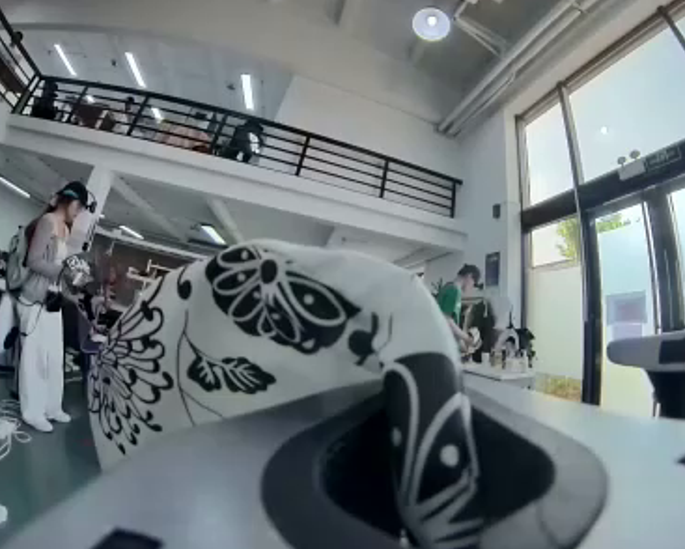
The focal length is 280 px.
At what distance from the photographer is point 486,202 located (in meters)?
3.616

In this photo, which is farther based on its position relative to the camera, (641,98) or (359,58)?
(359,58)

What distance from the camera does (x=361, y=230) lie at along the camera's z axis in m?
3.975

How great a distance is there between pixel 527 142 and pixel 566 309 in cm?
258.7

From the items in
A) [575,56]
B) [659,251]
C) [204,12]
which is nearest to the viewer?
[659,251]

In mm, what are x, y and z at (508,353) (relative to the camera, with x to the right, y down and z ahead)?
(1534, 813, 2361)

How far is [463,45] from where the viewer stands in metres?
3.504

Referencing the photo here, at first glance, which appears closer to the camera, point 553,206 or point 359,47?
point 553,206

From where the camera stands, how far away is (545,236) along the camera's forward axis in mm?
2819

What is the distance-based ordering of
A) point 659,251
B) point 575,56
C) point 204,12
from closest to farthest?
point 659,251
point 575,56
point 204,12

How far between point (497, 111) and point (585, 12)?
2.018 meters

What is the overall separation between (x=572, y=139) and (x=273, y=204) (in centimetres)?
385.8

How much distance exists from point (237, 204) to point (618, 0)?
17.754 ft

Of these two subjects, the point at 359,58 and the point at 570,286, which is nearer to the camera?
the point at 570,286

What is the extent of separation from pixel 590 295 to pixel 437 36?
379.9 centimetres

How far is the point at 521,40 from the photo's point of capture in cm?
240.1

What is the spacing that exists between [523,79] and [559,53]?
669 millimetres

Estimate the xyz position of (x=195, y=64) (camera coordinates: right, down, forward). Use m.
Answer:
(-3.452, -4.268, 5.086)

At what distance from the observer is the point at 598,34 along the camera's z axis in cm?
165.6

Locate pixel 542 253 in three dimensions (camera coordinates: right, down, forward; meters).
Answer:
(2.397, -0.214, 2.848)

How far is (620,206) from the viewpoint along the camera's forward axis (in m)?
1.809

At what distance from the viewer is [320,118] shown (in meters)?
4.205

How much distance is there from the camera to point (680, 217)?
4.071ft
